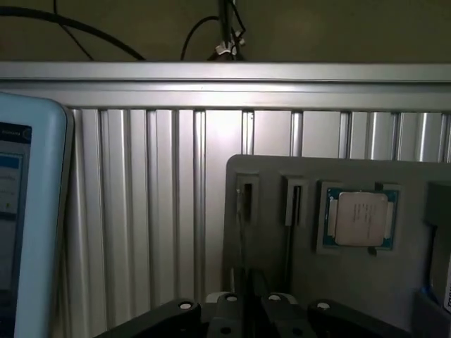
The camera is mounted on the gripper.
> Is the square silver processor chip located at x=362, y=210 too wide for fingers limited to a 0.09 m opening?
Nope
> State whether the square silver processor chip located at x=362, y=210 lies to the right or left of the light-blue tablet located at x=36, y=127 as seen in the image.
Right
> To put the light-blue tablet located at x=36, y=127 at the square silver processor chip located at x=362, y=210, which way in the frame must it move? Answer with up or down.
Down
